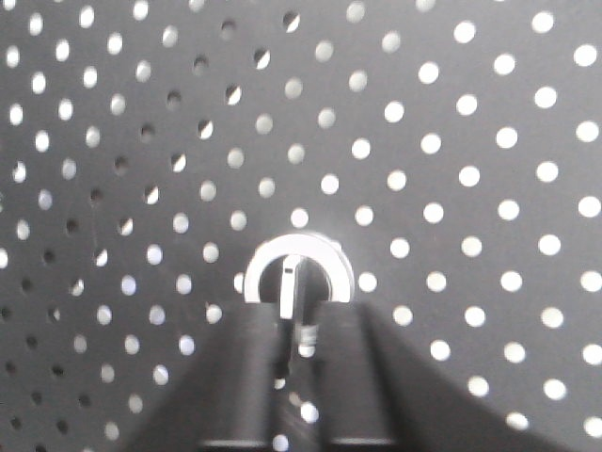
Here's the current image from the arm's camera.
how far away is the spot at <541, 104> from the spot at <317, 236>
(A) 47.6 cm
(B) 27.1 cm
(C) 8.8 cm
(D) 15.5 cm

(C) 8.8 cm

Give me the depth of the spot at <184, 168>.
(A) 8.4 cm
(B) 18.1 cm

(B) 18.1 cm

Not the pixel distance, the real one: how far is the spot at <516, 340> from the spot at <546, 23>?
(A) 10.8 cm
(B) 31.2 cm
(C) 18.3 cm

(A) 10.8 cm

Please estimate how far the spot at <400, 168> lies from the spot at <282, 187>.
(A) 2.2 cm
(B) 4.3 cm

(B) 4.3 cm

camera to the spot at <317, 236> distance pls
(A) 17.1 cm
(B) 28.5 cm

(A) 17.1 cm

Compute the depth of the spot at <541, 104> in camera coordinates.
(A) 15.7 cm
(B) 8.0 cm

(A) 15.7 cm

